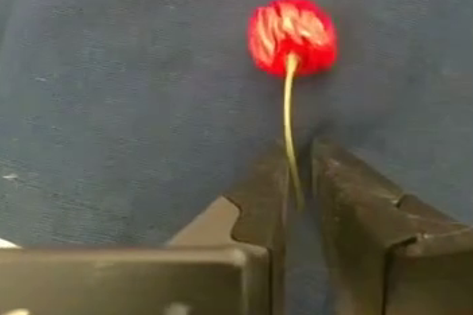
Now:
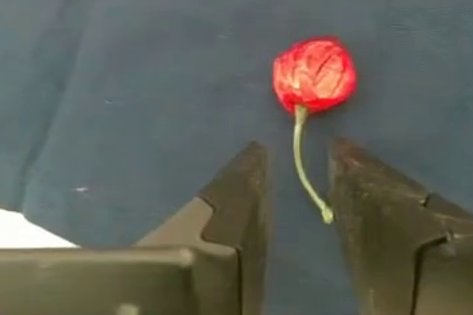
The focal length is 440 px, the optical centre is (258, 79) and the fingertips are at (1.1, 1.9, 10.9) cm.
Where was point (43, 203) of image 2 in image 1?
out of view
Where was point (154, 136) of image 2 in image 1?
[94, 116]
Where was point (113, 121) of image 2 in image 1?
[48, 101]
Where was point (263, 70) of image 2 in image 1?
[213, 41]
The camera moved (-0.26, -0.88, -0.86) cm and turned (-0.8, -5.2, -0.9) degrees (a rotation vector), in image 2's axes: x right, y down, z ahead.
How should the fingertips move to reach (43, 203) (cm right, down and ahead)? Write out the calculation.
Same point in image 1: out of view, so can't triangulate
Depth ≈ 12.4 cm
Right of the camera = (x - centre x) · depth / focal length = (43 - 258) · 12.4 / 440 = -6.1 cm
Down from the camera = (y - centre y) · depth / focal length = (203 - 79) · 12.4 / 440 = 3.5 cm
From the fingertips = (right, down, depth) - fingertips = (-6.1, 3.5, 12.4) - (1.1, 1.9, 10.9) = (-7.2, 1.6, 1.5) cm
Would closing now pinch that exact spot? no
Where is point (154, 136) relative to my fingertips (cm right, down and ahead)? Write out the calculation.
Same point in image 1: (94, 116)
Lens distortion: small
With the camera's turn undone = (94, 116) rotated by (0.8, 5.2, 0.9) degrees = (138, 107)
Parallax in y = 107 - 136 = -29 px
Pixels from centre = 107 - 79 = 28 px
Depth = (focal length · move down - pixels from centre · move ahead) / parallax = (440 · (-0.88) - 28 · (-0.86)) / (-29) = (-387.2 - (-24.08)) / (-29) = -363.12 / (-29) = 12.5 cm
Right of the camera = (x - centre x) · depth / focal length = (154 - 258) · 12.5 / 440 = -3.0 cm
Down from the camera = (y - centre y) · depth / focal length = (136 - 79) · 12.5 / 440 = 1.6 cm
From the fingertips = (right, down, depth) - fingertips = (-3.0, 1.6, 12.5) - (1.1, 1.9, 10.9) = (-4.1, -0.3, 1.6) cm
Would closing now pinch that exact spot? no
